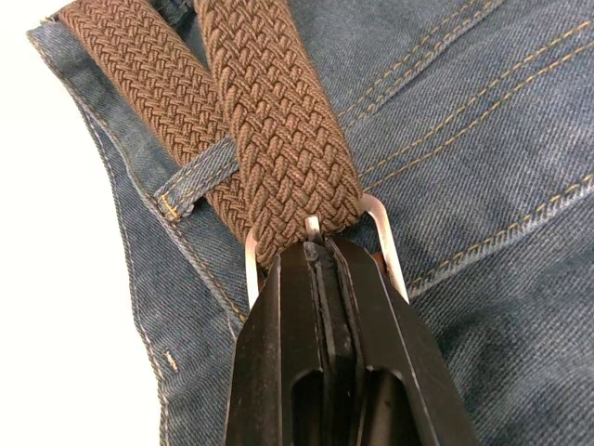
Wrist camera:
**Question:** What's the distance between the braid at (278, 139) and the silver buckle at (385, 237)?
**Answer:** 1.4 inches

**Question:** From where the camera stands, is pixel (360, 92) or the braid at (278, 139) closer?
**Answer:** the braid at (278, 139)

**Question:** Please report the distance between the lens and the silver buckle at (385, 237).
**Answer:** 3.5 inches

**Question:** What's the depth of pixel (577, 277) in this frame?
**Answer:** 3.2 inches

